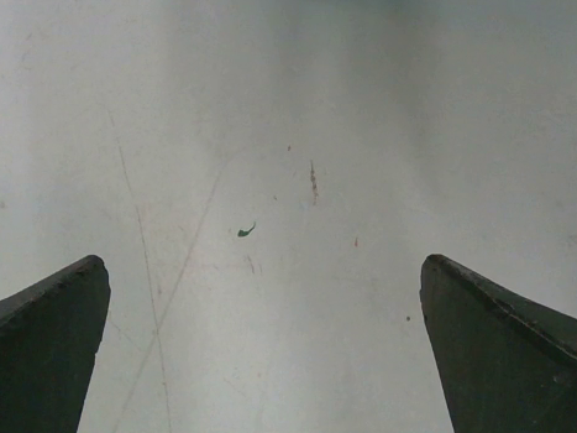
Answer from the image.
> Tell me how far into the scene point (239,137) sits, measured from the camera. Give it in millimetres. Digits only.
307
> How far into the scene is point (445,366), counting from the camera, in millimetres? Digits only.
132
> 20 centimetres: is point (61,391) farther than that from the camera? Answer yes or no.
No.
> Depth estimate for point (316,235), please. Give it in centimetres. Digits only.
28
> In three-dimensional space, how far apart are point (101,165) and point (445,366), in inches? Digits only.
11
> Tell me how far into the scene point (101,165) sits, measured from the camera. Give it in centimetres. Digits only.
35
